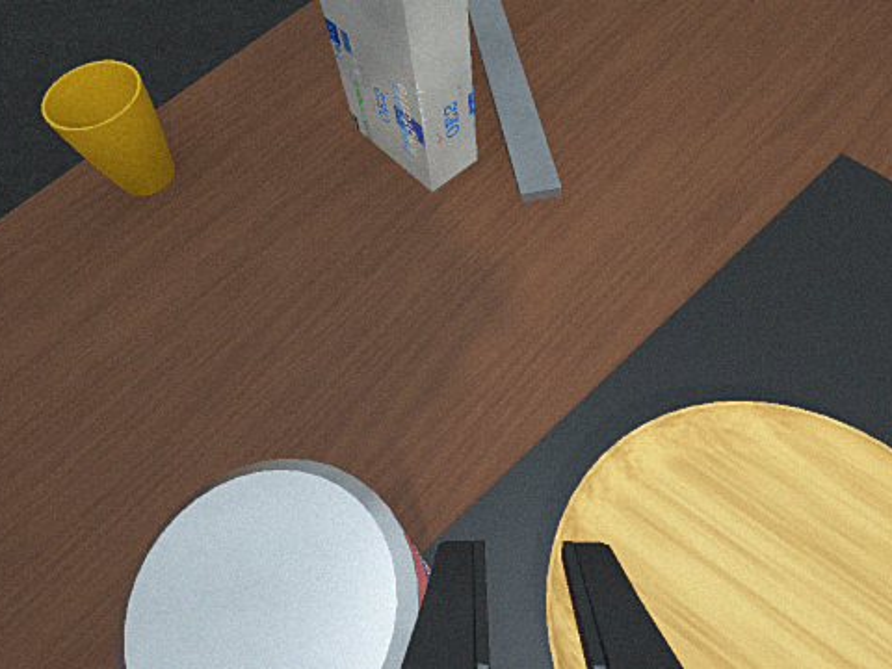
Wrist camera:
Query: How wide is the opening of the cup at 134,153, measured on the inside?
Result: Roughly 4.6 cm
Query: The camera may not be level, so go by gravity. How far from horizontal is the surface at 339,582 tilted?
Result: Roughly 0 degrees
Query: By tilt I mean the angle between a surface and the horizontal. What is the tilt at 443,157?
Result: Roughly 90 degrees
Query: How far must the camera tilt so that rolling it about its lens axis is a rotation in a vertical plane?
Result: Roughly 61 degrees
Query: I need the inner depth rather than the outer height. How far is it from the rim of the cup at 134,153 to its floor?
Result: Roughly 5.2 cm
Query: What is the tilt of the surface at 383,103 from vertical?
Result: Roughly 0 degrees
